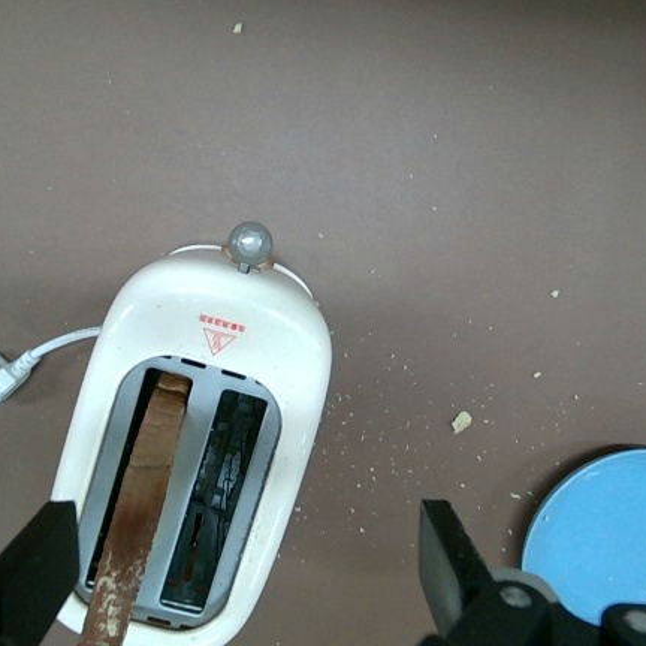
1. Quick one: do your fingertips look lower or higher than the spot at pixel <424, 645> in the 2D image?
higher
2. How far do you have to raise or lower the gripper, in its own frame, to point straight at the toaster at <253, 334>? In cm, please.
up by 2.9 cm
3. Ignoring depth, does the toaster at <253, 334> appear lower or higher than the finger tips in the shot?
higher
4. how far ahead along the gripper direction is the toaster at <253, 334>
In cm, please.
approximately 13.7 cm
